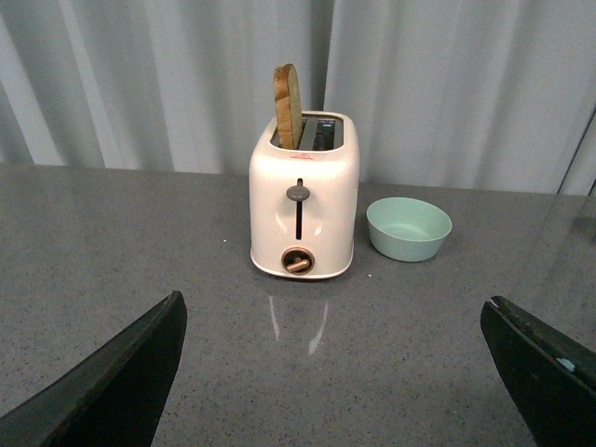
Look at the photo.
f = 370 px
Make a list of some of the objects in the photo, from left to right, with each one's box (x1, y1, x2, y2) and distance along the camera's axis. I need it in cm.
white curtain: [0, 0, 596, 195], 63.6 cm
cream toaster: [250, 111, 359, 279], 38.2 cm
bread slice: [273, 63, 303, 149], 42.0 cm
mint green bowl: [367, 197, 453, 262], 58.9 cm

